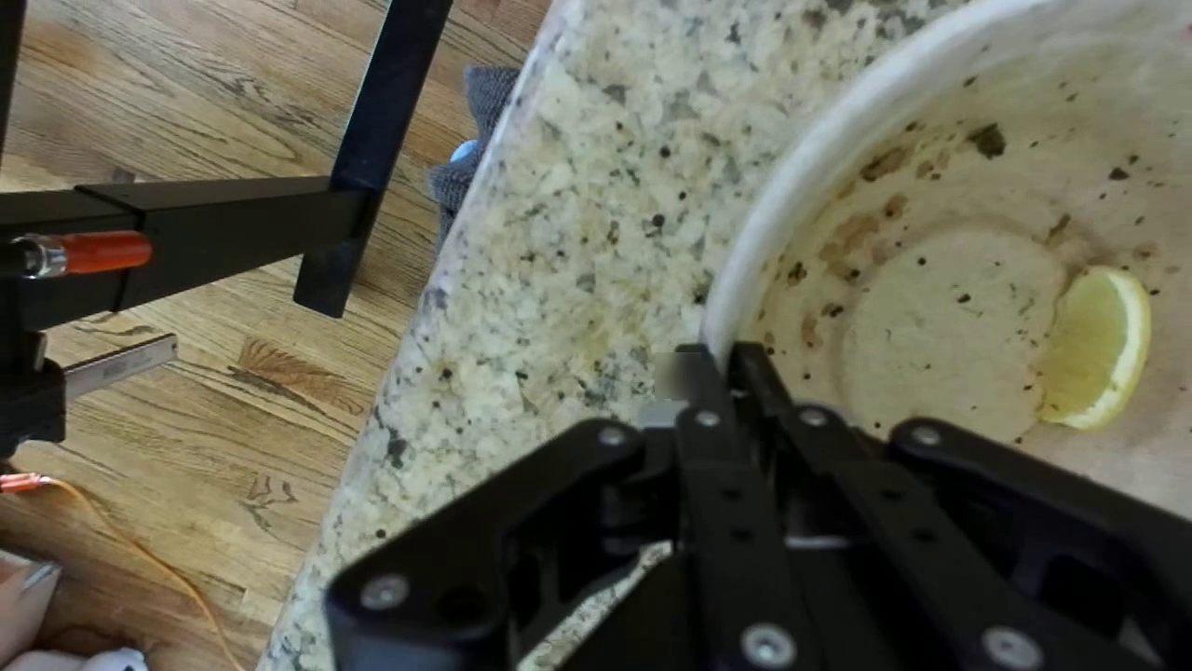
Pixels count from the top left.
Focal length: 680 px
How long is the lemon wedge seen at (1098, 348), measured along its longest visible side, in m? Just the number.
0.050
